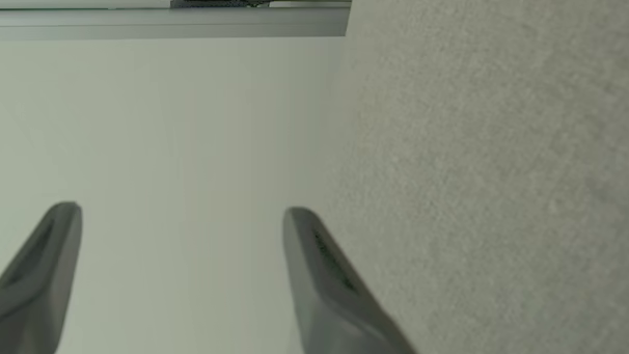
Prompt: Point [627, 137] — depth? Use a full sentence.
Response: From where the picture was taken, point [627, 137] is about 16.1 centimeters away.

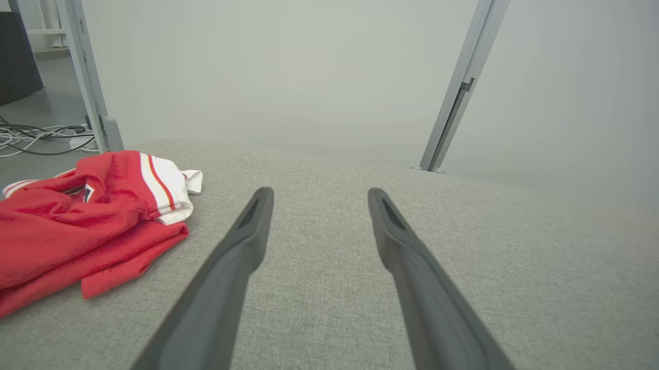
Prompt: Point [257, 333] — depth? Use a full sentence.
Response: From where the picture was taken, point [257, 333] is about 17.4 centimeters away.

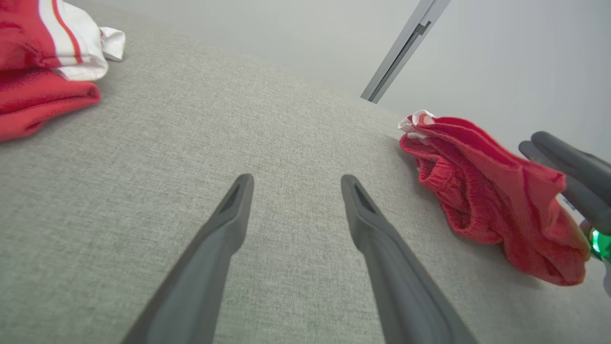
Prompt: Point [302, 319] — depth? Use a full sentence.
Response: From where the picture was taken, point [302, 319] is about 13.0 centimeters away.

